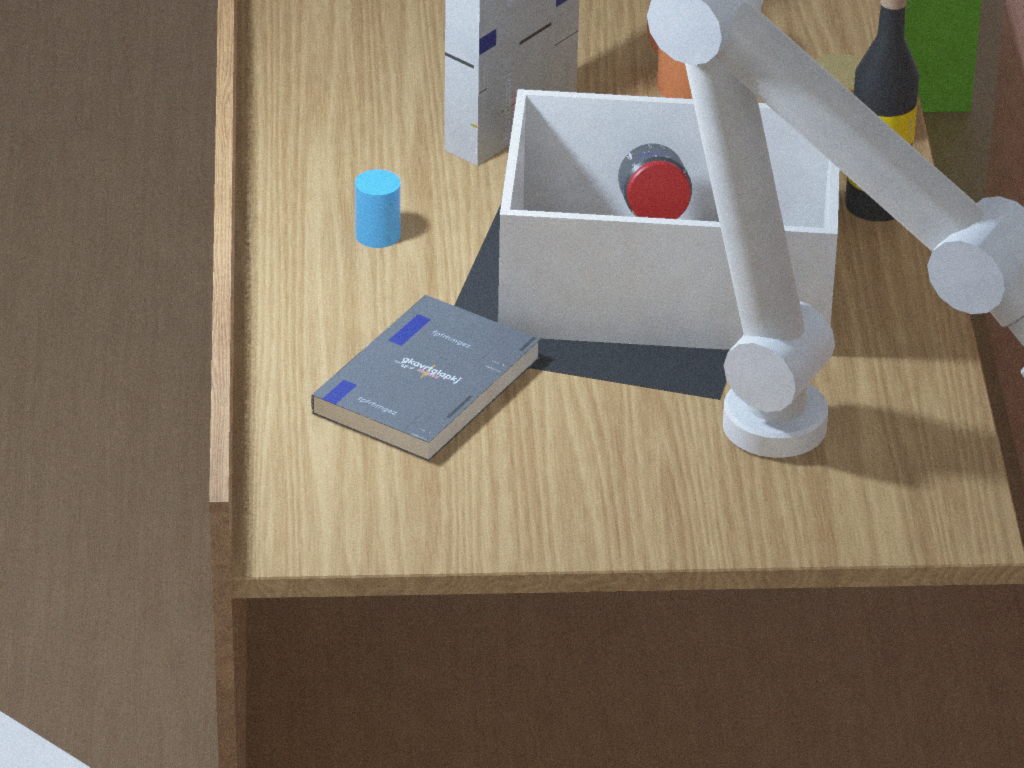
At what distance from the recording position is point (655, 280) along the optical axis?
4664 millimetres

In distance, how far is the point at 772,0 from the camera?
5.33m

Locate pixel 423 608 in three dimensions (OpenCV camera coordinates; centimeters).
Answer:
(-11.5, 29.0, 531.2)

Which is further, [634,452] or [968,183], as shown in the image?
[968,183]

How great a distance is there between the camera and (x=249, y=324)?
186.61 inches

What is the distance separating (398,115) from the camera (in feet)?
16.72

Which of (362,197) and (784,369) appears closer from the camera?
(784,369)

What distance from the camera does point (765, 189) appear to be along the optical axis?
441.1 centimetres

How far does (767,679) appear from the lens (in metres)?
5.21

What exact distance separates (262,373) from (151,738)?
0.65 metres

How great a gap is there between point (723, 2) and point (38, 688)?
143.9 centimetres

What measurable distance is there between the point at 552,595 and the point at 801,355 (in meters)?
0.93

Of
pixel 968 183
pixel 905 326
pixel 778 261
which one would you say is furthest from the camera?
pixel 968 183

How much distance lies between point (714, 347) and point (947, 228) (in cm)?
49.7

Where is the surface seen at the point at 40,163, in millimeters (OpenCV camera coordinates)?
(-703, -329, 6118)

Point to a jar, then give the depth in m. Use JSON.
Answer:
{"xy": [655, 182], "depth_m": 4.736}

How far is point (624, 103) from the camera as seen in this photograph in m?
4.82

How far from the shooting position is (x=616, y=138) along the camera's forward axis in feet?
15.92
